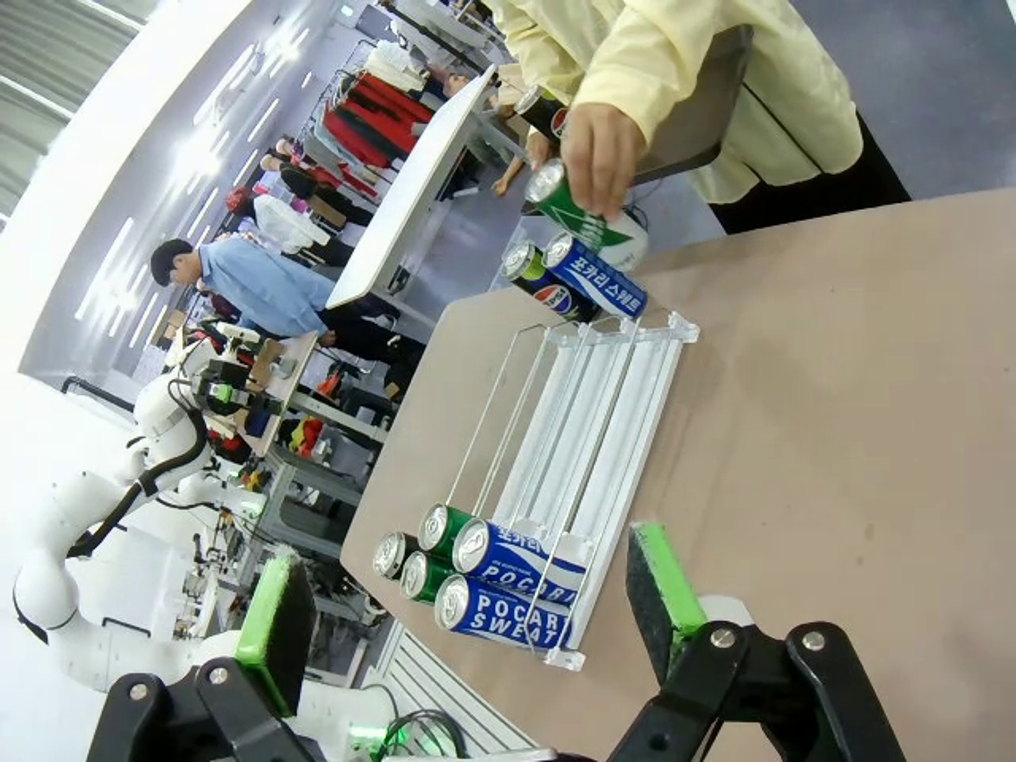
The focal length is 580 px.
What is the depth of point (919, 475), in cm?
34.6
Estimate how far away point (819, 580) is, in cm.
38.0
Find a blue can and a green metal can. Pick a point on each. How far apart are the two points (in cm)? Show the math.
Blue can: at (569, 257), depth ≈ 64.0 cm
Green metal can: at (442, 523), depth ≈ 56.9 cm
Offset across the image ≈ 31.3 cm
Depth offset = 64.0 − 56.9 = 7.1 cm
Total distance = √(offset across the image² + depth offset²) = √(31.3² + 7.1²) = 32.1 cm
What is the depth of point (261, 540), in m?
2.490
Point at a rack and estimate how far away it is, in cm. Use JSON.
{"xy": [577, 427], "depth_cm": 68.7}
